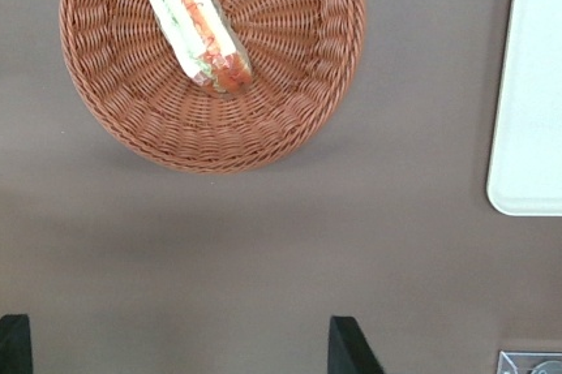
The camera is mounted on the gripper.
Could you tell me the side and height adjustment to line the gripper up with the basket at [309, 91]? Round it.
right 4 inches / up 3 inches
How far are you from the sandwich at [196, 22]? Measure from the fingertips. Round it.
about 13 inches
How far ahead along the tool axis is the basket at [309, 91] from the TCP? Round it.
about 15 inches
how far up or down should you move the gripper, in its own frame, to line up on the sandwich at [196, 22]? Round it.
up 5 inches
